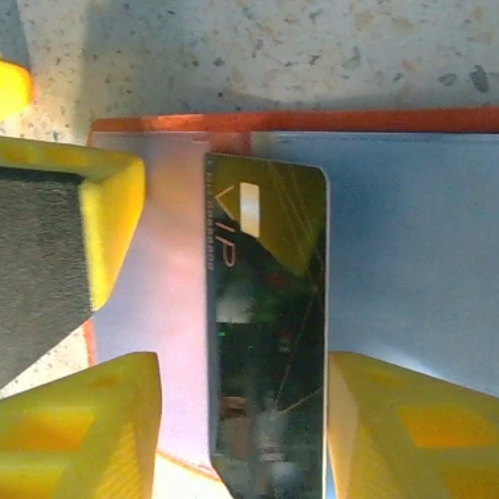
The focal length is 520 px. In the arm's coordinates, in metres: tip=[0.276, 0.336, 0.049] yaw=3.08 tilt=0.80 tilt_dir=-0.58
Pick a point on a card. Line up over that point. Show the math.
Card: at (266, 260)
Going straight down, the gripper lands at: (316, 339)
Error right in the picture ≈ -0.013 m
Error up in the picture ≈ 0.015 m
Picture right, in the arm's axes = (cos(yaw), sin(yaw)) = (cos(3.08), sin(3.08)) = (-0.998, 0.062)
Picture up, in the arm's axes = (-sin(yaw), cos(yaw)) = (-0.062, -0.998)
Move = error right · picture right + error up · picture up = -0.013 · (-0.998, 0.062) + 0.015 · (-0.062, -0.998) = (0.012, -0.016) m
Goal = tip + move = (0.276, 0.336) + (0.012, -0.016) = (0.288, 0.320) m
Distance to move = √(0.012² + (-0.016)²) = 0.02000 m
Lined up to begin with (within 0.02 m)? 0.02000 ≥ 0.02, so no
